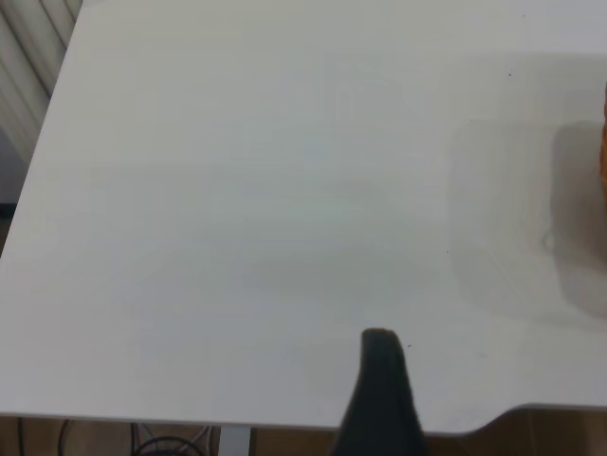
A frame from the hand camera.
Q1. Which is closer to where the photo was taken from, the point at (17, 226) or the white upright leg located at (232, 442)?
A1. the point at (17, 226)

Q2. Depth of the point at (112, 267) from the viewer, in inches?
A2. 20.0 in

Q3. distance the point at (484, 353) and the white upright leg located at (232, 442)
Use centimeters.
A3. 69.0 cm

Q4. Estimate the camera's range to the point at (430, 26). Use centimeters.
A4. 64.3 cm

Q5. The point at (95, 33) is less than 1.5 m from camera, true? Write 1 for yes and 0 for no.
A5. 1

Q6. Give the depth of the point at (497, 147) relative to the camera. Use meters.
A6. 0.566 m

